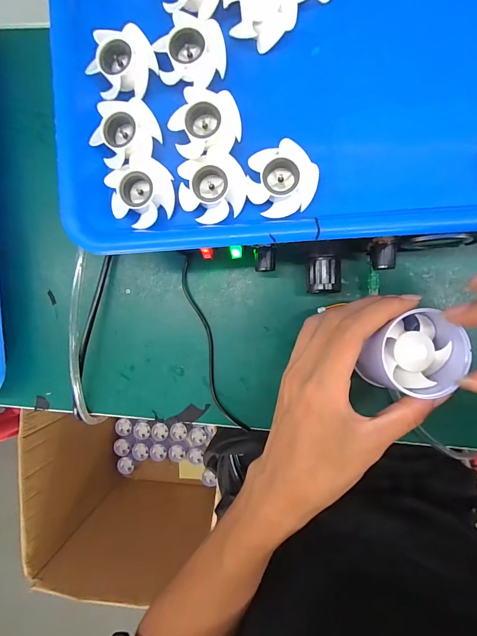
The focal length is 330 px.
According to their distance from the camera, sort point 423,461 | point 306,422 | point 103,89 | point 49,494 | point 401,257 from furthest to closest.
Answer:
point 49,494
point 423,461
point 401,257
point 103,89
point 306,422

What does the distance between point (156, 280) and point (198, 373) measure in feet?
0.302

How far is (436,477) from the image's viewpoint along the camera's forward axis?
362 millimetres

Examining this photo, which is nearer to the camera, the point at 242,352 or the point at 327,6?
the point at 327,6

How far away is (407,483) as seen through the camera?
0.365 metres

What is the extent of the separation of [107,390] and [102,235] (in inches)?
6.13

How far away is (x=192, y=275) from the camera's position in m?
0.294

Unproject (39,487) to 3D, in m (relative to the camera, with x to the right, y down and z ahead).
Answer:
(-0.424, 0.360, 0.700)

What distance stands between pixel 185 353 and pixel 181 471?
872 mm

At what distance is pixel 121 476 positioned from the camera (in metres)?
0.999

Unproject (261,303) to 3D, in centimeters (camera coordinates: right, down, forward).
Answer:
(2.1, -1.3, 29.4)

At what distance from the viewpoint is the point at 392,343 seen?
0.664 ft

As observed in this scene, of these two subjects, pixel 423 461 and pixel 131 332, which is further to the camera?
pixel 423 461

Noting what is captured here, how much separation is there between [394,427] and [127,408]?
0.742 ft

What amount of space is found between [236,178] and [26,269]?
21.9 centimetres

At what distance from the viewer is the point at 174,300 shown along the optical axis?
0.295 meters

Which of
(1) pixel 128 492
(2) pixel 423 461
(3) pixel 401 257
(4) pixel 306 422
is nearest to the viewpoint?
(4) pixel 306 422

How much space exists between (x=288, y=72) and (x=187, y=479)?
1.084m

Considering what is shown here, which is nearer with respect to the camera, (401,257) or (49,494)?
(401,257)

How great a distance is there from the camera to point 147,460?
102.3 centimetres

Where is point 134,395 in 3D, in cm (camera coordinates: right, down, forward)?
(-9.6, 7.2, 30.5)

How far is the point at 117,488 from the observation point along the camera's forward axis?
0.970 metres

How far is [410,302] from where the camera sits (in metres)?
0.193
